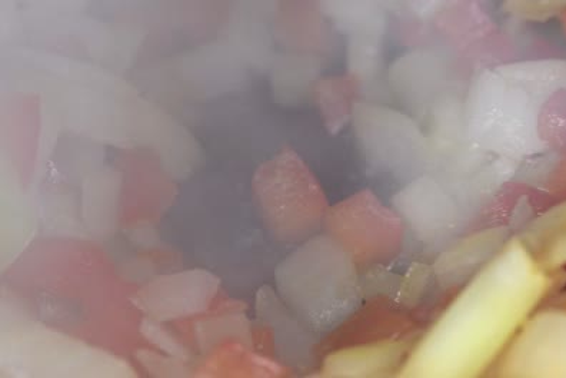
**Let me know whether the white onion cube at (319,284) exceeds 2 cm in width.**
No.

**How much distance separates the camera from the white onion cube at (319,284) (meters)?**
0.190 m.

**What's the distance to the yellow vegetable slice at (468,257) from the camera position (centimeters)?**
18.0 cm.

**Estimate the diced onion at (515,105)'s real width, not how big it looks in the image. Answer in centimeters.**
1.3 cm.

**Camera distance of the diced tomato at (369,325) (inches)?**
7.1 in.

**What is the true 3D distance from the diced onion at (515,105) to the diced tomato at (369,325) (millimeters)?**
38 mm.

